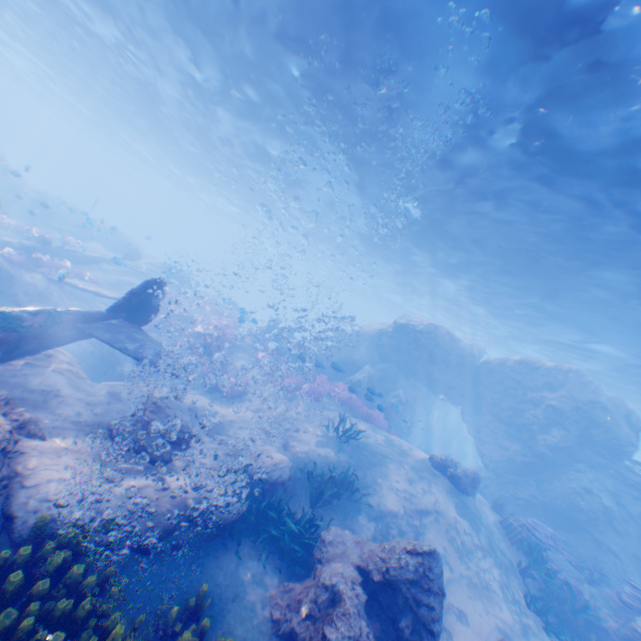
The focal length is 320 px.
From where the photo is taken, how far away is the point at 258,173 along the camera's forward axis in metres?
25.2

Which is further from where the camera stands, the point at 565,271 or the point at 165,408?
the point at 565,271

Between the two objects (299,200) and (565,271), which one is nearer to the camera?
(565,271)

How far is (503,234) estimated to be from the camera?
14.7 meters

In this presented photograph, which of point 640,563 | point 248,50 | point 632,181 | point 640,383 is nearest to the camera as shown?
point 632,181

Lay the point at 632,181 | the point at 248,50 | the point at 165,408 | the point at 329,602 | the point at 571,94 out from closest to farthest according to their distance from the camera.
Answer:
1. the point at 329,602
2. the point at 165,408
3. the point at 571,94
4. the point at 632,181
5. the point at 248,50

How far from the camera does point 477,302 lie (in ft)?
82.1

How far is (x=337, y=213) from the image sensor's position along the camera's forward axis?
2389 cm

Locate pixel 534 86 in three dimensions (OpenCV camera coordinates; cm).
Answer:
(537, -588, 805)

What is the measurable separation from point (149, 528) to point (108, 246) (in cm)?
3057

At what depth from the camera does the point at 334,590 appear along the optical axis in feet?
17.6

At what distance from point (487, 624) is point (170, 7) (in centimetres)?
2310

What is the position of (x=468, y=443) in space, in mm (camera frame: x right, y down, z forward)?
(13994, 11622, 30359)

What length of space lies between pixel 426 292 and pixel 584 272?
53.5ft

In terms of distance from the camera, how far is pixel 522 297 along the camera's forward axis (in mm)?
19750

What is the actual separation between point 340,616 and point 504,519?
39.2 feet

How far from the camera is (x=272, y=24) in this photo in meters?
10.8

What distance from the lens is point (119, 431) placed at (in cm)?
653

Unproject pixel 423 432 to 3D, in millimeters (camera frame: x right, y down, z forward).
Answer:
(8869, 9647, 27688)

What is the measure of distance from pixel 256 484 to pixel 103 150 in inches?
2970

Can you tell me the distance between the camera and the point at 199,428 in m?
9.22

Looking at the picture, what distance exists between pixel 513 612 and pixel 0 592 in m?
11.7

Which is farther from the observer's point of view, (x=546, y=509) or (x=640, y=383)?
(x=640, y=383)
